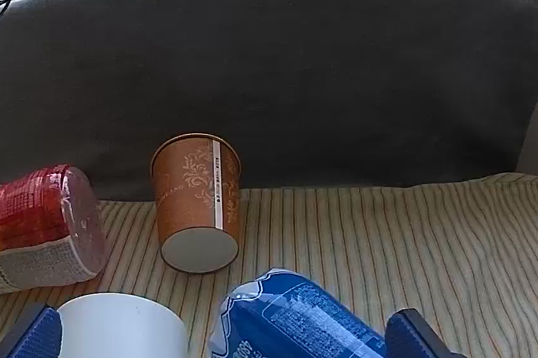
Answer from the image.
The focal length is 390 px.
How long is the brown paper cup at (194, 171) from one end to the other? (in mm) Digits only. 100
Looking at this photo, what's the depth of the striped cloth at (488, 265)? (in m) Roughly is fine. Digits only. 0.23
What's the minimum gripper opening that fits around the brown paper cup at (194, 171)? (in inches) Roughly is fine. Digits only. 2
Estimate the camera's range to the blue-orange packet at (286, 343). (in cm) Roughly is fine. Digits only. 15
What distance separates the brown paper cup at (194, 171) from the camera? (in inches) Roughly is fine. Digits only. 10
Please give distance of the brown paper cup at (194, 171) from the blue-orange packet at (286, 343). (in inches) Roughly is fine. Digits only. 6
